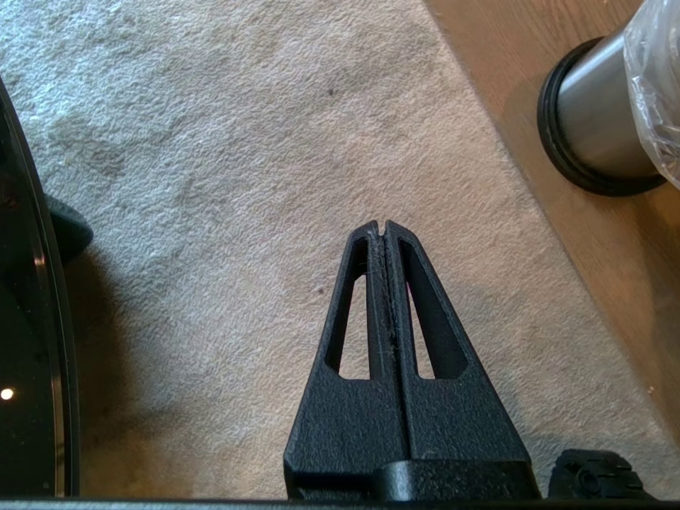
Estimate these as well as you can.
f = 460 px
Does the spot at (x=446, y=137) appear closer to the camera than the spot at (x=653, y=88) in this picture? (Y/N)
N.
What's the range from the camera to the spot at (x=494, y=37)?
Around 0.689 metres.
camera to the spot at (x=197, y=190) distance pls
The camera is 0.658 metres from the spot at (x=197, y=190).
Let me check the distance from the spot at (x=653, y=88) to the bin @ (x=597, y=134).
0.166 metres or so.
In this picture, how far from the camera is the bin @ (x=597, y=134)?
Maybe 0.599 metres.
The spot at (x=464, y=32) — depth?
Roughly 0.687 metres from the viewpoint.
